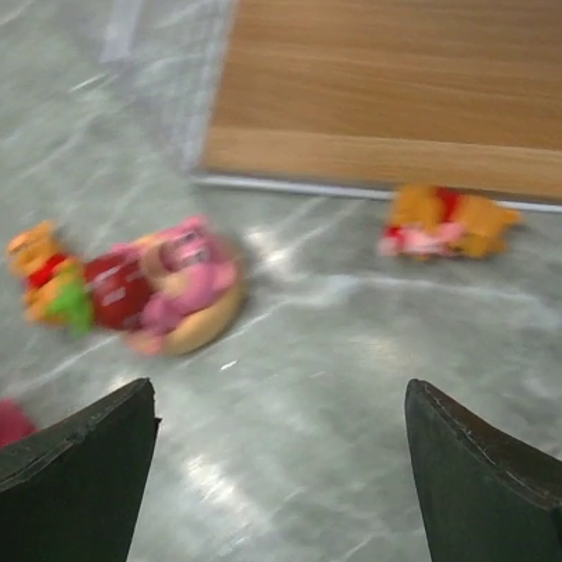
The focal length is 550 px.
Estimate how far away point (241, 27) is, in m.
0.259
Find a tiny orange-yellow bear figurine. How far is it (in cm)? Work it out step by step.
Position in the image: (432, 222)
Edges: (389, 217), (504, 232)
Apparent size = √((504 - 389)² + (232 - 217)²) = 116 px
Physical size ≈ 4.6 cm
Distance from the camera = focal length · physical size / apparent size = 550 · 4.6 / 116 = 21.8 cm
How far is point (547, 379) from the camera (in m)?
0.219
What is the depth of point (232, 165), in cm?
24.7
